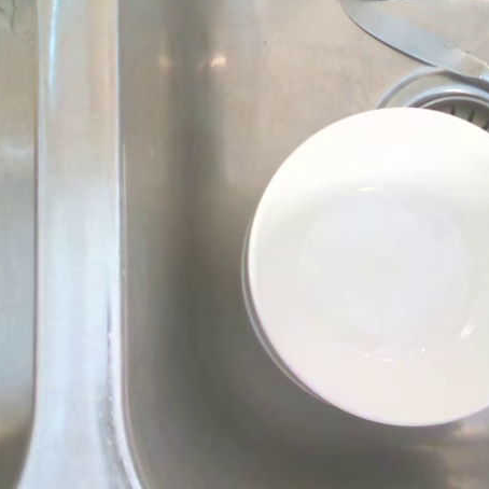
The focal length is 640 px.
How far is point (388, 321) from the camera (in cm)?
31.5
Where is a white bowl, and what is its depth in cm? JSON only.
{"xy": [405, 249], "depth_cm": 31.7}
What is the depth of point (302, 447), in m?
0.384
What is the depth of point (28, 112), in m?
0.396
